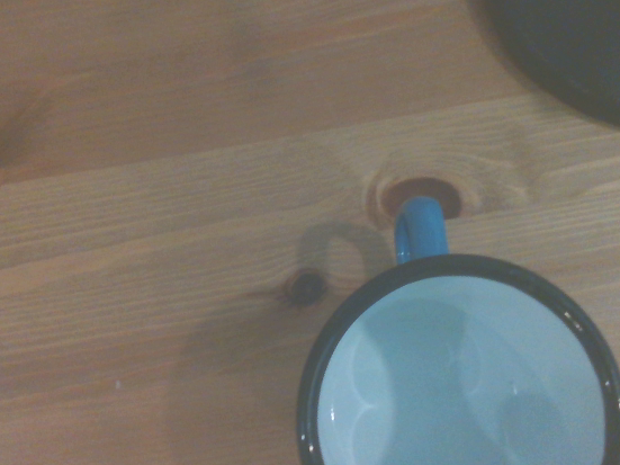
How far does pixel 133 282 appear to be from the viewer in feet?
0.916

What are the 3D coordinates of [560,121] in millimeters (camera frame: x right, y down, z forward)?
(102, -45, 283)

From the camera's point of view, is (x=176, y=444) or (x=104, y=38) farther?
(x=104, y=38)

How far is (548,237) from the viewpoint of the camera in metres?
0.274

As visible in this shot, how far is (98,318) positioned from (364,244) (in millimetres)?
112

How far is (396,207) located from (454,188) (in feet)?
0.080

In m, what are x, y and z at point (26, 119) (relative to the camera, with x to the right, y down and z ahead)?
(-0.121, -0.048, 0.293)

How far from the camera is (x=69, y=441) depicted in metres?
0.269

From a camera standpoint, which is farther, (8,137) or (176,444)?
(8,137)

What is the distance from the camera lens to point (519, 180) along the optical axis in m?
0.279

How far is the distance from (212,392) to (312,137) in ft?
0.368

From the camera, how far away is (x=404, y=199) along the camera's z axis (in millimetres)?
280

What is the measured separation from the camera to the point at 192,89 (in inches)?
11.52

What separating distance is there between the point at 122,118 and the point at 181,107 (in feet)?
0.085

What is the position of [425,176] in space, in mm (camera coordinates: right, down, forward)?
(48, -23, 281)

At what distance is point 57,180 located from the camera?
0.945 feet

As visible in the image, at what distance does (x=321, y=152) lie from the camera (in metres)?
0.285

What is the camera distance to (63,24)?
0.300 metres

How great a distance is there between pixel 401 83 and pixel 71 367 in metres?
0.179

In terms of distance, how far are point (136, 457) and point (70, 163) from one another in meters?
0.124

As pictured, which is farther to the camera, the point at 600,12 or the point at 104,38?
the point at 104,38
